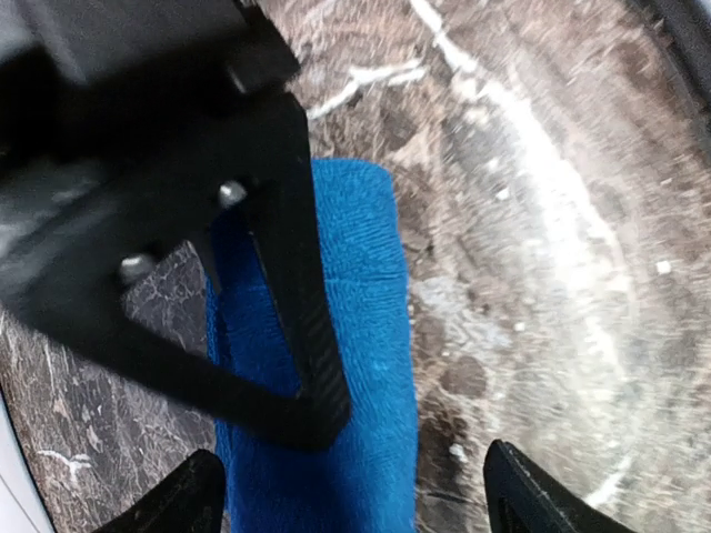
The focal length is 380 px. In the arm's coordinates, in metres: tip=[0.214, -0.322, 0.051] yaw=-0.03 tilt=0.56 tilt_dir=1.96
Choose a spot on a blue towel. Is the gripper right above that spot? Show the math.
Blue towel: at (353, 488)
Going straight down, the gripper lands at: (355, 469)
Error right in the picture ≈ 0.001 m
Error up in the picture ≈ -0.004 m
Picture right, in the arm's axes = (cos(yaw), sin(yaw)) = (cos(-0.03), sin(-0.03)) = (1.000, -0.030)
Picture up, in the arm's axes = (-sin(yaw), cos(yaw)) = (0.030, 1.000)
Move = error right × picture right + error up × picture up = 0.001 × (1.000, -0.030) + (-0.004) × (0.030, 1.000) = (0.001, -0.004) m
New position = tip + move = (0.214, -0.322) + (0.001, -0.004) = (0.215, -0.326) m
Length of the move = √(0.001² + (-0.004)²) = 0.004 m
Lined up (within 0.02 m)? 0.004 < 0.02, so yes
